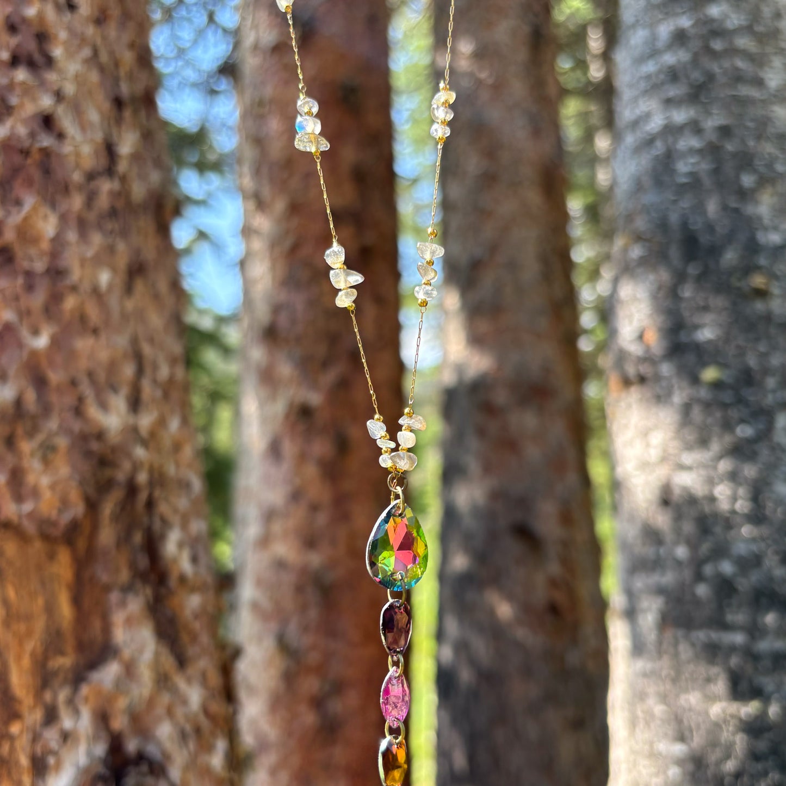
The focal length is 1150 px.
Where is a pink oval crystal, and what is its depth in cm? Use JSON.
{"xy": [395, 697], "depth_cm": 29.3}
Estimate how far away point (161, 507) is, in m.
0.297
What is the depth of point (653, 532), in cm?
32.9
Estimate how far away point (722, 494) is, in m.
0.316
